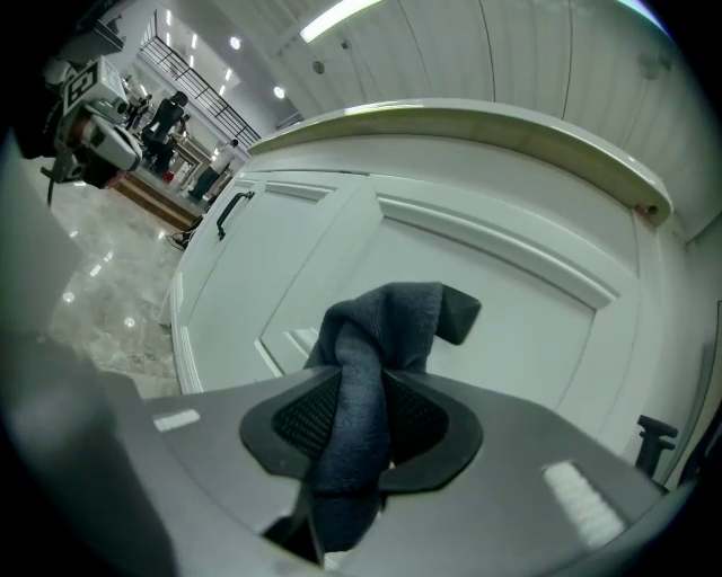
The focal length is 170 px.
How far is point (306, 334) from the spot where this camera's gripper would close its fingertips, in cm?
5.3

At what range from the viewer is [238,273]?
216 millimetres

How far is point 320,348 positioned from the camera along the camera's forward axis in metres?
0.114

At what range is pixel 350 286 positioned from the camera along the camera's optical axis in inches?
5.36

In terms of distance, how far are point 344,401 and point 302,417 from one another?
35mm

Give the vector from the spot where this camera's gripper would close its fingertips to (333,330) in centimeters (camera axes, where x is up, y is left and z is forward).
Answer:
(2.1, 1.5, 0.7)

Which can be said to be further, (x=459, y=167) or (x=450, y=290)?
(x=459, y=167)

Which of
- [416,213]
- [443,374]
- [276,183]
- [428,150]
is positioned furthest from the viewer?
[276,183]

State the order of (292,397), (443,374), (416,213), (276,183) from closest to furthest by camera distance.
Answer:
(292,397) → (443,374) → (416,213) → (276,183)

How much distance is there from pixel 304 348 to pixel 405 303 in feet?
0.297

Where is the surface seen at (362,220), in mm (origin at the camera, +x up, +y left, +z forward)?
(60, 3, 154)

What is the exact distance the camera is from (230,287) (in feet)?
0.698

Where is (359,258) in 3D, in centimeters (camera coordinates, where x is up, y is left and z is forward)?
(2.2, 0.5, 14.2)

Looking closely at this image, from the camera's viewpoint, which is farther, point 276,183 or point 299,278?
point 276,183

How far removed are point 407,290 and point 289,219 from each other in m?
0.188

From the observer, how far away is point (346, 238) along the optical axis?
15.4 centimetres

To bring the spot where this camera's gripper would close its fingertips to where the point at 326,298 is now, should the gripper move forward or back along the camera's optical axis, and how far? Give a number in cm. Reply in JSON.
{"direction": "forward", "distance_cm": 3.5}

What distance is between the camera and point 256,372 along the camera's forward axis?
5.60 inches

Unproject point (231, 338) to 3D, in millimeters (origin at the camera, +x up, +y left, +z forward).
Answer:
(-69, 169, 176)

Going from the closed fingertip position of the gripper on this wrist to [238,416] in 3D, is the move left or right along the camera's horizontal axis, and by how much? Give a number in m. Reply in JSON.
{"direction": "left", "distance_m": 0.037}

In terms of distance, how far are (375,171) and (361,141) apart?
0.098 metres

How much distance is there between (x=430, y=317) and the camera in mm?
98

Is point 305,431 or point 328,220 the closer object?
point 305,431

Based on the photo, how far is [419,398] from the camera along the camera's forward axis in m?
0.067

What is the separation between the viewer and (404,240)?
132mm

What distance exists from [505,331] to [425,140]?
222 millimetres

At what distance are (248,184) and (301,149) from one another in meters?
0.181
